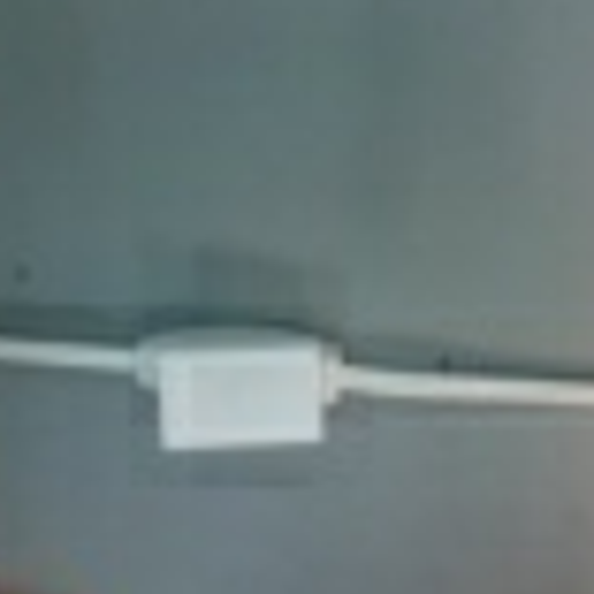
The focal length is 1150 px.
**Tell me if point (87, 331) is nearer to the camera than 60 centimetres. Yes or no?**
Yes.

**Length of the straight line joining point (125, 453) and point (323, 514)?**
About 6.4 centimetres.

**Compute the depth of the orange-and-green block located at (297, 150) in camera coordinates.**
Not in view.

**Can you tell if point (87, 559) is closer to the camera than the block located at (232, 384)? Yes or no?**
No.

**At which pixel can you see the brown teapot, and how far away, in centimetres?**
No brown teapot in view.

